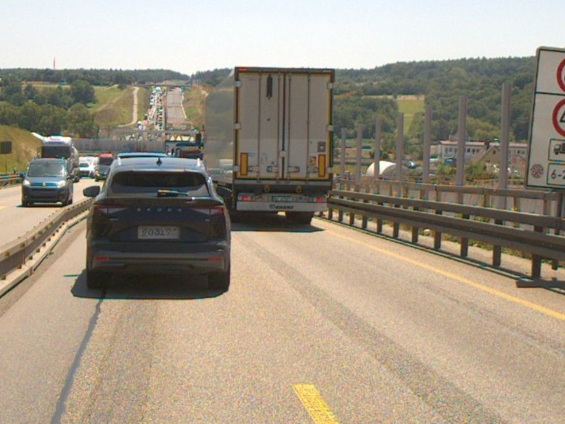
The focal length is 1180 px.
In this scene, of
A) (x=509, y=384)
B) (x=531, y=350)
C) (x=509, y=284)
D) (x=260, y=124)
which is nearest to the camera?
(x=509, y=384)

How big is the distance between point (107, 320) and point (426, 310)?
3706 millimetres

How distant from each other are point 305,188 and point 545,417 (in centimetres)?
2286

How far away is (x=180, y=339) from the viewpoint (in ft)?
34.6

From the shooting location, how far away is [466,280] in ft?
55.6

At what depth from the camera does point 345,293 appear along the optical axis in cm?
1482

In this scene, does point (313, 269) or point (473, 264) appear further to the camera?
point (473, 264)

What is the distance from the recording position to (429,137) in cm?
4557

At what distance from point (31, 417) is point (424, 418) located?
2.45 m

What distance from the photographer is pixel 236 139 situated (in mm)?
29894

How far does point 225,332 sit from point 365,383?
264cm

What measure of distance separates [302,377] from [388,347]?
1.80 m

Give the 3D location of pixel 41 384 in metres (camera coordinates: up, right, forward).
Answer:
(-1.16, -1.70, 8.22)

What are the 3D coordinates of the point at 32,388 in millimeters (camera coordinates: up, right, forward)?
(-1165, -1723, 8044)

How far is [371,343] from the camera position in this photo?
35.1 ft

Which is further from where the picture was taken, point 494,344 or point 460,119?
point 460,119

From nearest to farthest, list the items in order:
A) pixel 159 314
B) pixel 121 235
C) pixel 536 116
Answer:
1. pixel 159 314
2. pixel 121 235
3. pixel 536 116

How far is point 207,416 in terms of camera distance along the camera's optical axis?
729 centimetres

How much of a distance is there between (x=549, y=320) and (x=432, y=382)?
433cm

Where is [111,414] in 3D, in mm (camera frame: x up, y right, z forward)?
(-1196, -1061, 7265)

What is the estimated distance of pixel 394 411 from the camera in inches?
303

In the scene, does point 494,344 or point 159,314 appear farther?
point 159,314

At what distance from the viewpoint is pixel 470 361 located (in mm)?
9783
